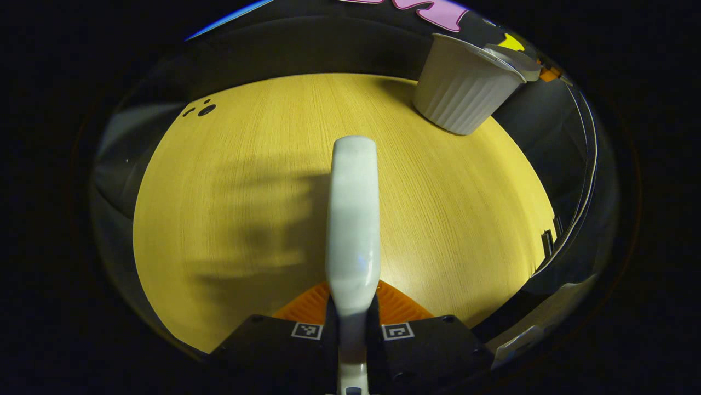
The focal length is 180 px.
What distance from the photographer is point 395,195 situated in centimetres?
21.4

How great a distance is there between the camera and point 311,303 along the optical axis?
92mm

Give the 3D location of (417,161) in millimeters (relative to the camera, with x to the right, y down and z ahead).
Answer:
(98, -68, 240)

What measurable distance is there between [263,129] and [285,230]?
0.586 ft

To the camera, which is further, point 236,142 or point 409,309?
point 236,142

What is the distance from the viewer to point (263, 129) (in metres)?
0.223

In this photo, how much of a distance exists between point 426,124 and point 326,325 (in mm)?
359

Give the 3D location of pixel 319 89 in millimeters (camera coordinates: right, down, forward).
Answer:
(-62, -256, 280)

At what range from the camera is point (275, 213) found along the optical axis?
0.183m

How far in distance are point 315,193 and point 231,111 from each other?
0.864 ft

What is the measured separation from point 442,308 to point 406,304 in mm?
140

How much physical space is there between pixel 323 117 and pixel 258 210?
7.35 inches

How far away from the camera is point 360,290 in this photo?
0.090m

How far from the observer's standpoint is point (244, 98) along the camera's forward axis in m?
0.251

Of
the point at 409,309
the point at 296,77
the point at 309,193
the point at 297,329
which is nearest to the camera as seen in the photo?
the point at 297,329

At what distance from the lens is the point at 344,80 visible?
305 mm

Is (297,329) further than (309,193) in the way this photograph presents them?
No

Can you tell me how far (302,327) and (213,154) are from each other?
0.274 metres

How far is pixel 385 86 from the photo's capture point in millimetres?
316

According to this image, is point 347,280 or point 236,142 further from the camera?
point 236,142

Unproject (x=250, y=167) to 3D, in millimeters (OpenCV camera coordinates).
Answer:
(-131, -51, 198)

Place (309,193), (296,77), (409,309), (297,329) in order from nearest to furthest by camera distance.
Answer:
(297,329)
(409,309)
(309,193)
(296,77)

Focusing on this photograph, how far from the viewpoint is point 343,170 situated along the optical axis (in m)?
0.116
